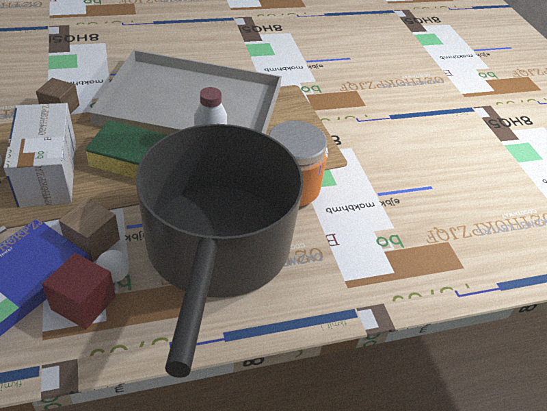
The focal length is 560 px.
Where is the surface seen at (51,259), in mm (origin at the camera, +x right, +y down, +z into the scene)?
(-271, 66, 683)

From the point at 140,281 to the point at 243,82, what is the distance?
0.46 meters

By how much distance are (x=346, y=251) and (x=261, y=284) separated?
0.441ft

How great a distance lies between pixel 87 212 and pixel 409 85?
25.74 inches

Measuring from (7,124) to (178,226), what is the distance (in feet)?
1.15

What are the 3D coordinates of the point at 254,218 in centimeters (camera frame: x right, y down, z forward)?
(-2.7, 1.9, 78.0)

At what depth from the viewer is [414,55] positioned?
113.9 cm

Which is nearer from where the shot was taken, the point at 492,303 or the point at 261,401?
the point at 492,303

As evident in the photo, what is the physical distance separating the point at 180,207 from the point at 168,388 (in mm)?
679

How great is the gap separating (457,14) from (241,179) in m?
0.79

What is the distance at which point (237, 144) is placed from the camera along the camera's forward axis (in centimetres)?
76.0

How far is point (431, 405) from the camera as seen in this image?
1330mm

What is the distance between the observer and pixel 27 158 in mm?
724

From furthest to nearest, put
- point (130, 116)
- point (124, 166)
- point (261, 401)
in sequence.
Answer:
point (261, 401)
point (130, 116)
point (124, 166)

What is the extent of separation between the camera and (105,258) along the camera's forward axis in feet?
2.20

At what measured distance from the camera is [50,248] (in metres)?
0.69

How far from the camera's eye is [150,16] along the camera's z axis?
1.16 m

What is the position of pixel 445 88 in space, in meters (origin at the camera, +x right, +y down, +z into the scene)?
(0.328, -0.224, 1.066)

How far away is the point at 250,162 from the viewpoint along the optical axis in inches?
30.53

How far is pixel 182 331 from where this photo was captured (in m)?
0.49

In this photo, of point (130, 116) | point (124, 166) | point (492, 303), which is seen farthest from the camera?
point (130, 116)

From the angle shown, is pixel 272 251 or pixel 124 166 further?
pixel 124 166
